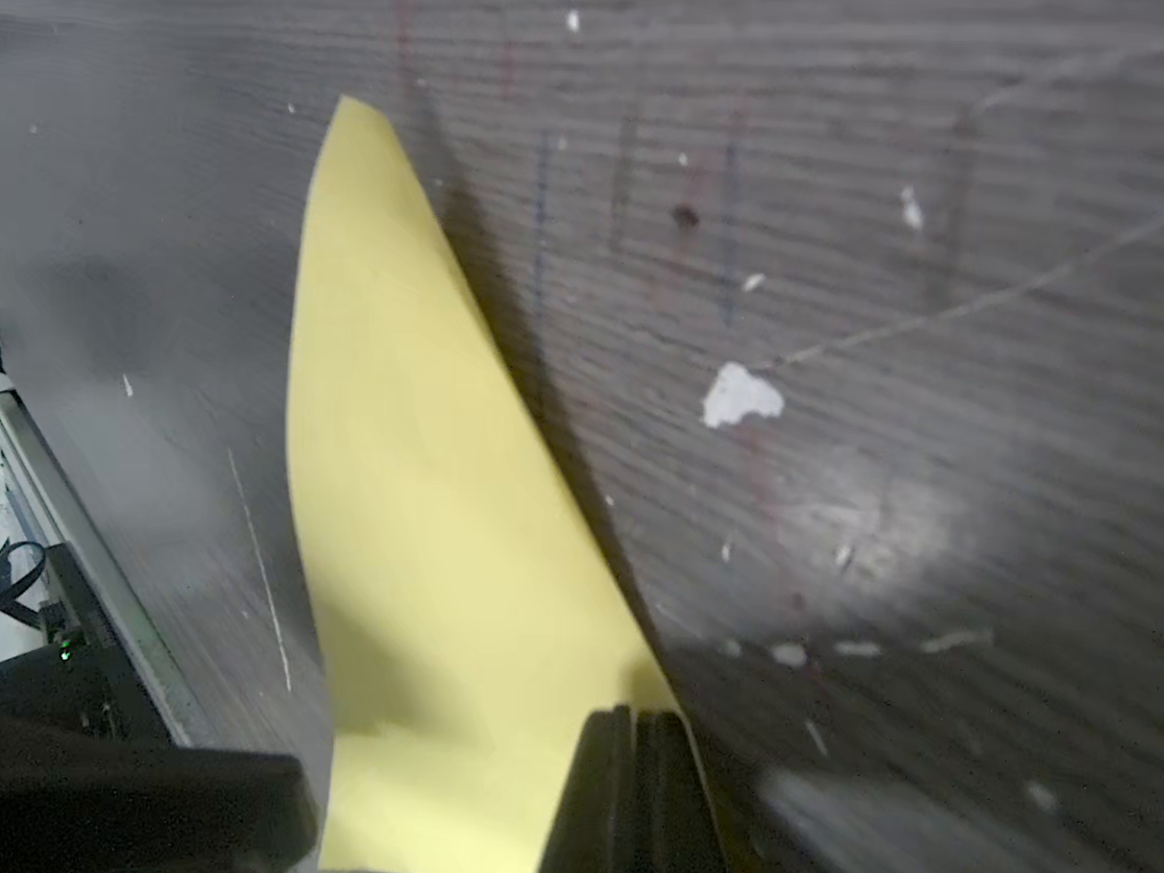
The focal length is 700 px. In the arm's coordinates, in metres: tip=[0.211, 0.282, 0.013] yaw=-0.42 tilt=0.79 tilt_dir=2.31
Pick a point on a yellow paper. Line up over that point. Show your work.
Yellow paper: at (479, 634)
Spot straight below the gripper: (672, 733)
Offset right in the image ≈ -0.036 m
Offset up in the image ≈ 0.002 m
Image right, in the arm's axes = (cos(yaw), sin(yaw)) = (cos(-0.42), sin(-0.42)) = (0.913, -0.408)
Image up, in the arm's axes = (-sin(yaw), cos(yaw)) = (0.408, 0.913)
Move = offset right * image right + offset up * image up = -0.036 * (0.913, -0.408) + 0.002 * (0.408, 0.913) = (-0.032, 0.017) m
New position = tip + move = (0.211, 0.282) + (-0.032, 0.017) = (0.179, 0.299) m
Length of the move = sqrt((-0.032)^2 + 0.017^2) = 0.036 m
Lined up before moving (within 0.02 m)? 0.036 >= 0.02, so no
